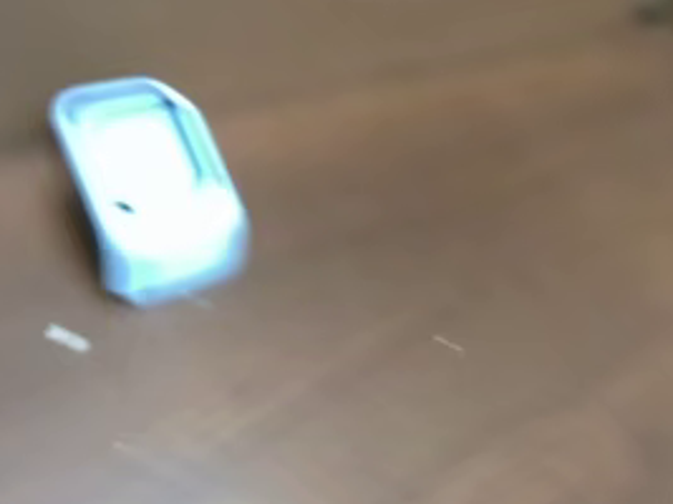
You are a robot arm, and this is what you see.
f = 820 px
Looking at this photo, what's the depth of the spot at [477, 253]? Estimated at 69.4 cm.
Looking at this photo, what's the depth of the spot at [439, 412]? Estimated at 58.0 cm.
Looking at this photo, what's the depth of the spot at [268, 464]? Estimated at 52.6 cm.
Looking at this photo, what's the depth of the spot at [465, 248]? Estimated at 69.2 cm.
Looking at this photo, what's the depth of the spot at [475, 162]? Estimated at 77.2 cm.
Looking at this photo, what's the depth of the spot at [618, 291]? Estimated at 70.8 cm.
